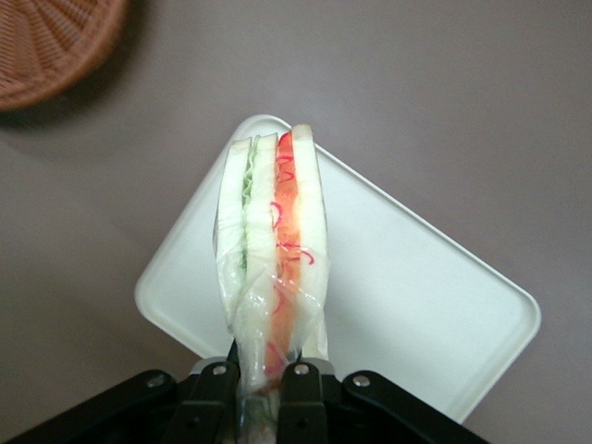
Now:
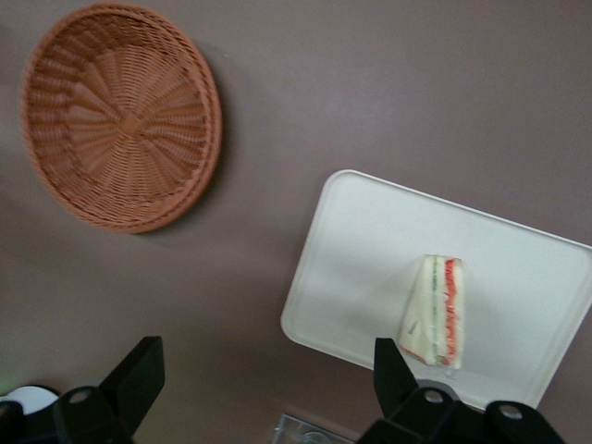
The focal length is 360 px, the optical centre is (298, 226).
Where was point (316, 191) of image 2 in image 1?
[229, 135]
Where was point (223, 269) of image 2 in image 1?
[85, 200]
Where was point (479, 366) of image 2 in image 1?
hidden
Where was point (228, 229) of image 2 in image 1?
[105, 151]
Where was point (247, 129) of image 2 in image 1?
[166, 31]
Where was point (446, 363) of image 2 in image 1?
hidden
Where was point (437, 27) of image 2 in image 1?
out of view
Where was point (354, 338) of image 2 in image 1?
[225, 333]
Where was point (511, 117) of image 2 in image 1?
[481, 113]
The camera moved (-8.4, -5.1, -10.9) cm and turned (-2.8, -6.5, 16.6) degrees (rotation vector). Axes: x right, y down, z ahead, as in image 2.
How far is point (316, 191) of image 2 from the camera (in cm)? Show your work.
Match in image 1: (229, 135)
Lens distortion: small
Without the rotation = (229, 135) rotated by (2.8, 6.5, -16.6) degrees = (244, 136)
Disparity in x = 244 - 316 = -72 px
Pixels from centre = 244 - 298 = -54 px
Depth = (focal length * move right - pixels from centre * move ahead) / disparity = (360 * (-8.4) - (-54) * (-10.9)) / (-72) = (-3024 - 588.6) / (-72) = -3612.6 / (-72) = 50.2 cm
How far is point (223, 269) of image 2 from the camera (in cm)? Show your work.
Match in image 1: (85, 200)
Lens distortion: small
Without the rotation = (85, 200) rotated by (2.8, 6.5, -16.6) degrees = (135, 237)
Disparity in x = 135 - 223 = -88 px
Pixels from centre = 135 - 298 = -163 px
Depth = (focal length * move right - pixels from centre * move ahead) / disparity = (360 * (-8.4) - (-163) * (-10.9)) / (-88) = (-3024 - 1776.7) / (-88) = -4800.7 / (-88) = 54.6 cm
